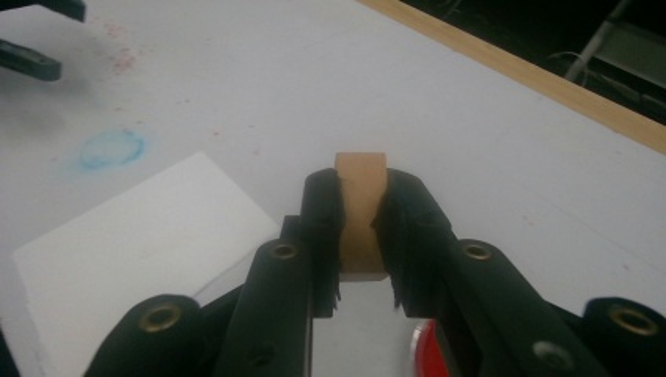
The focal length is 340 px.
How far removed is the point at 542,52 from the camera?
1493 millimetres

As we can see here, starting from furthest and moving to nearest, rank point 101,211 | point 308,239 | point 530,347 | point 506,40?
1. point 506,40
2. point 101,211
3. point 308,239
4. point 530,347

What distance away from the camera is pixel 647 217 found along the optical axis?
28.5 cm

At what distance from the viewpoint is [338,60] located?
394 millimetres

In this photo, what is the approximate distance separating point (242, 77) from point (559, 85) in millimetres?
393

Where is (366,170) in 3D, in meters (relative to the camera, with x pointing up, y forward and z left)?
(0.006, 0.103, -0.011)

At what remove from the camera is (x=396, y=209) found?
8.9 centimetres

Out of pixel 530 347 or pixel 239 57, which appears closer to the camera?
pixel 530 347

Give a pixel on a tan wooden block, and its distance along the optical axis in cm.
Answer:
(358, 209), 9.9 cm

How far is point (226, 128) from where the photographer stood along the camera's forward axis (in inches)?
12.22

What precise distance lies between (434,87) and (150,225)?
0.311 metres

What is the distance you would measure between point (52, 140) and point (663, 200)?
0.531 metres

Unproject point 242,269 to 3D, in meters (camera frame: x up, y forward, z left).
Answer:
(-0.053, 0.227, 0.059)

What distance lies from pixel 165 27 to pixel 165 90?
0.419 feet

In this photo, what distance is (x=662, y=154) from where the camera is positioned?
338mm

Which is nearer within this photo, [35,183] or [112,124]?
[35,183]

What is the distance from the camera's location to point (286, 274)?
6.7 centimetres

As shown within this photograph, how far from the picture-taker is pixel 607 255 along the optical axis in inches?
10.14
